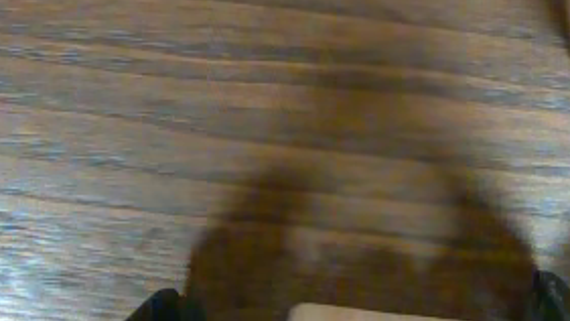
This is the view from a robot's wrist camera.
> please estimate depth for pixel (374, 273)
It's about 10.1 cm away.
> In this picture, how far from the camera is pixel (82, 198)?
It's about 10.1 cm away.
> Is pixel (17, 131) less than 19 cm out from the lens? Answer yes or no.
Yes
> Compute the depth of pixel (422, 206) in camera coordinates.
It's roughly 9.7 cm from the lens.
